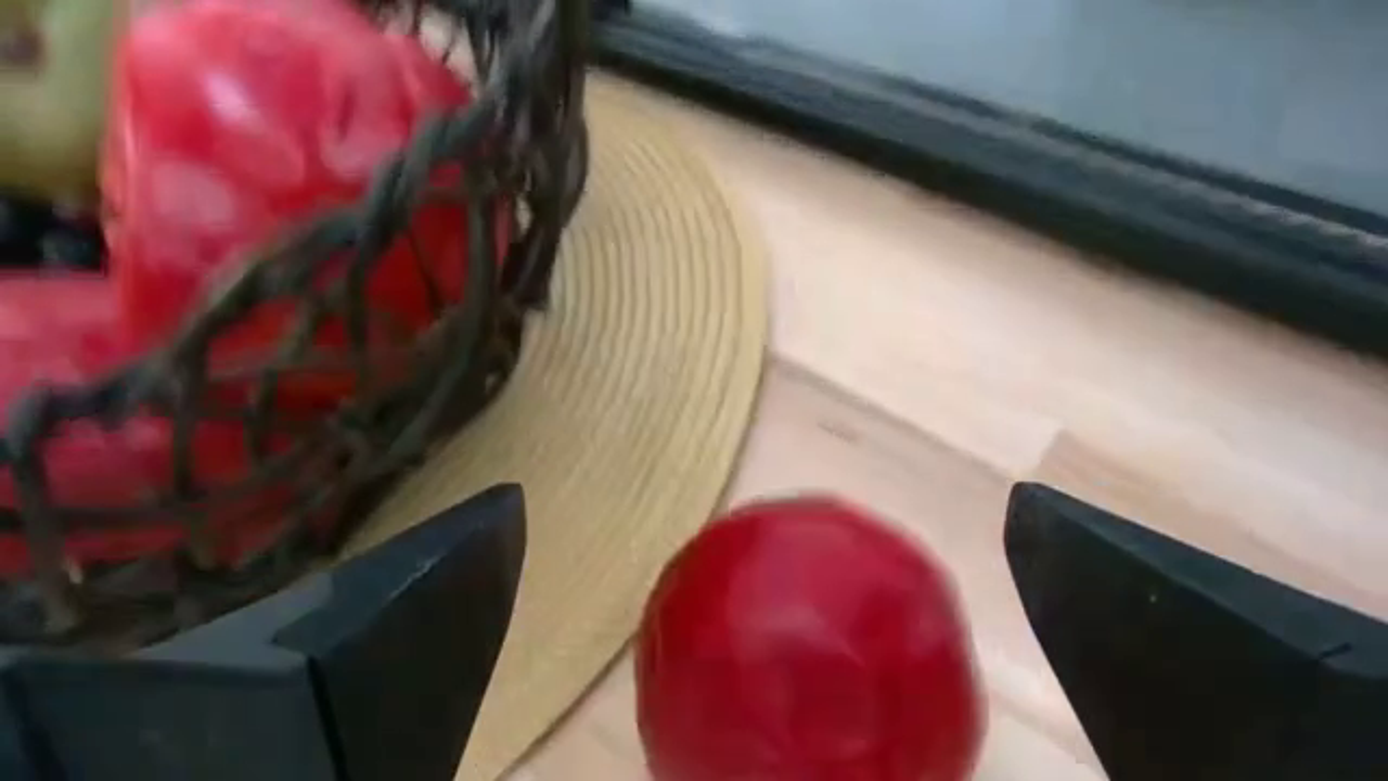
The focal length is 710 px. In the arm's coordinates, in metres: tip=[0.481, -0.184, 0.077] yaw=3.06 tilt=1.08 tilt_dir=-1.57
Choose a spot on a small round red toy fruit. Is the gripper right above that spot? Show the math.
Small round red toy fruit: at (807, 643)
Where the gripper would land: (776, 572)
Error right in the image ≈ 0.004 m
Error up in the image ≈ -0.013 m
Image right, in the arm's axes = (cos(yaw), sin(yaw)) = (cos(3.06), sin(3.06)) = (-0.997, 0.082)
Image up, in the arm's axes = (-sin(yaw), cos(yaw)) = (-0.082, -0.997)
Move = error right · image right + error up · image up = 0.004 · (-0.997, 0.082) + (-0.013) · (-0.082, -0.997) = (-0.003, 0.013) m
Target = tip + move = (0.481, -0.184) + (-0.003, 0.013) = (0.478, -0.171) m
Length of the move = √((-0.003)² + 0.013²) = 0.013 m
Lined up (within 0.02 m)? 0.013 < 0.02, so yes
